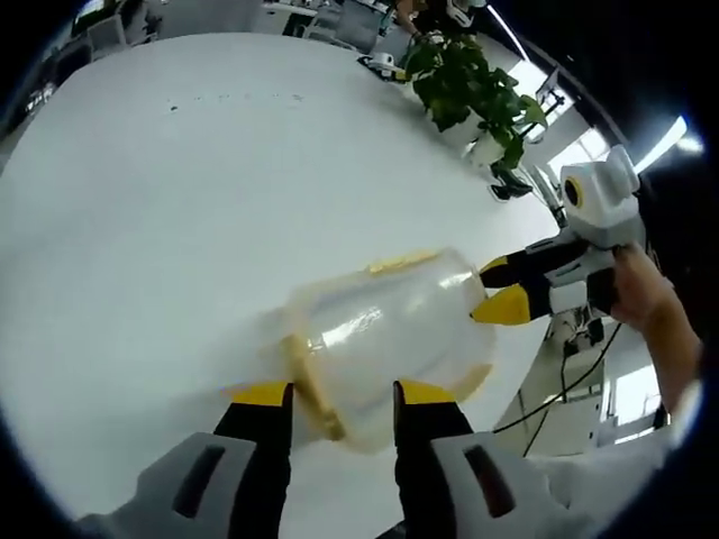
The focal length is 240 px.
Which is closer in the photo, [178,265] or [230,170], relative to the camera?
[178,265]

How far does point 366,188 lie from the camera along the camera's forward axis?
0.295m

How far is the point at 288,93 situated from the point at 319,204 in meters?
0.260

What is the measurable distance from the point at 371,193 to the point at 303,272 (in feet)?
0.480

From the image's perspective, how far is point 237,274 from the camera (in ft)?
0.598

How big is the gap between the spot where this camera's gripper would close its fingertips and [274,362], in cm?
7.7

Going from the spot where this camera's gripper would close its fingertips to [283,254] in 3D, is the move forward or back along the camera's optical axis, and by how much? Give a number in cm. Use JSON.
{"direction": "forward", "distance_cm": 8.4}

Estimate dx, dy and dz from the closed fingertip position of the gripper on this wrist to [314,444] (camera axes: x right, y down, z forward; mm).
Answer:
(-30, 89, 29)

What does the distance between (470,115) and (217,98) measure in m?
0.519

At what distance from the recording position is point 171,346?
13.4 centimetres

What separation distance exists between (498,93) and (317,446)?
63.2cm

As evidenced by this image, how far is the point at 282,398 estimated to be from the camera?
90mm

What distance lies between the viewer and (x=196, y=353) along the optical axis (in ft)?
0.470

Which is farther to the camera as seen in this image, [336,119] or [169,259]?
[336,119]

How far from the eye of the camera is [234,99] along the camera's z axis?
0.260m

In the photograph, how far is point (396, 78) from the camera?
1.835ft

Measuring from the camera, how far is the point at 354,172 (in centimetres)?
29.8

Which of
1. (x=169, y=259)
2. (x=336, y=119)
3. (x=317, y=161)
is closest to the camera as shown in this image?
(x=169, y=259)

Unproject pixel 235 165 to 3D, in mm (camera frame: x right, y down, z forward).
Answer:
(-130, -116, 220)

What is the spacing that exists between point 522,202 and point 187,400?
990 mm

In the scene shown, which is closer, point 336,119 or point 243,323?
point 243,323

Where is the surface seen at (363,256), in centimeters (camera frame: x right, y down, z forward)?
(1.0, -1.6, 24.8)

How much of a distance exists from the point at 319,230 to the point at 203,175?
0.141 m

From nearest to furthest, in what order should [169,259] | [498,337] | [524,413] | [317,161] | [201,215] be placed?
[169,259]
[201,215]
[317,161]
[498,337]
[524,413]

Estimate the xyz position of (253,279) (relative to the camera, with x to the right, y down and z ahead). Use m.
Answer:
(-0.084, 0.006, 0.187)

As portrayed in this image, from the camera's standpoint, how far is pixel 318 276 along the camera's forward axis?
0.216 metres

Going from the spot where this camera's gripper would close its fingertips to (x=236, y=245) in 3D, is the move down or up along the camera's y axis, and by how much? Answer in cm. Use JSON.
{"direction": "up", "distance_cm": 7.4}
